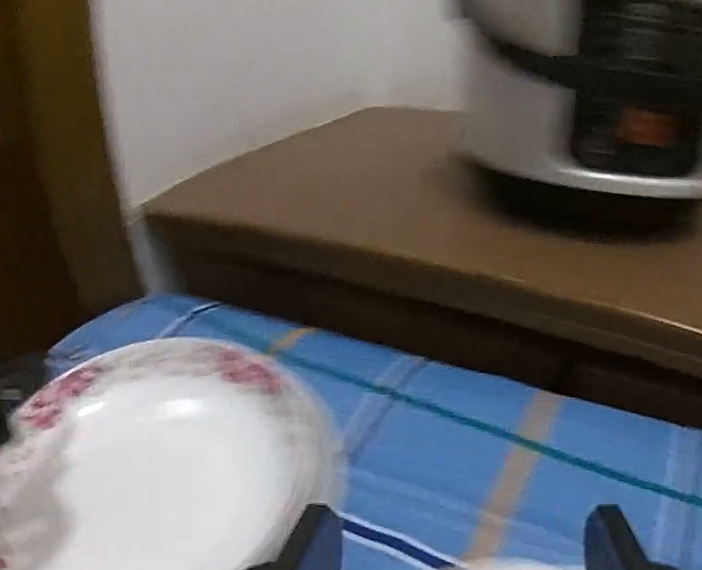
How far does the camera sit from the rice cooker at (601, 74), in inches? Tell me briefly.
Close to 10.9 in.
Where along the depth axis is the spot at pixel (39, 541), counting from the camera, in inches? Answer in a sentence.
That's 8.5 in.
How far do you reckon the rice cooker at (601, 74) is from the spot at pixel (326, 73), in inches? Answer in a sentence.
I'd say 16.6 in.
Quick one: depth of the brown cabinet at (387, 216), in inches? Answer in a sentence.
It's about 15.1 in away.
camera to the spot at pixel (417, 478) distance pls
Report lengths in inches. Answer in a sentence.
It's roughly 9.2 in from the lens.
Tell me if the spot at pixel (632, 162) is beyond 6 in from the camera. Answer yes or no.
Yes.
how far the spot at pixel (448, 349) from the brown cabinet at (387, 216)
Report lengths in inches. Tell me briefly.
About 4.2 in.
